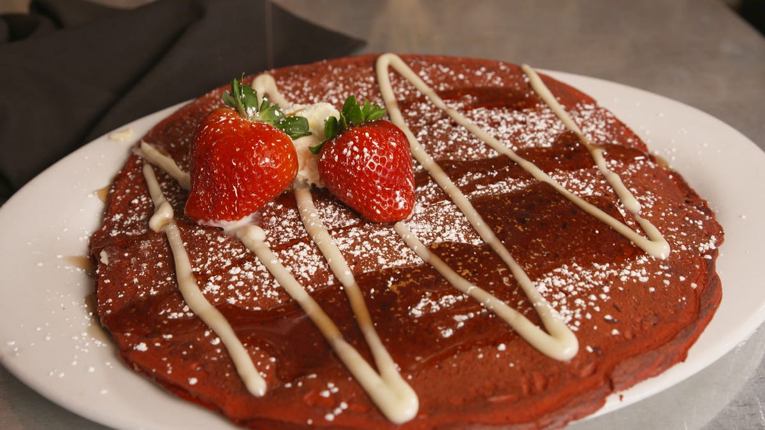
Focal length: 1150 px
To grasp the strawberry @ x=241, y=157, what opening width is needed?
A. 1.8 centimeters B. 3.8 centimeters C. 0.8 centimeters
B.
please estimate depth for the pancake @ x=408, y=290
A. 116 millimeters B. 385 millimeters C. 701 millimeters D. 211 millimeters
B.
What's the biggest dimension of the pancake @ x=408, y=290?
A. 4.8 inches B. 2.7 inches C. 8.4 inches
C.
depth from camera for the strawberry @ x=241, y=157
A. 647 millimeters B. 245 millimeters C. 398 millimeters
C.
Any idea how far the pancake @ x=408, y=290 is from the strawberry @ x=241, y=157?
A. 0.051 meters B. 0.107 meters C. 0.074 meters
C.
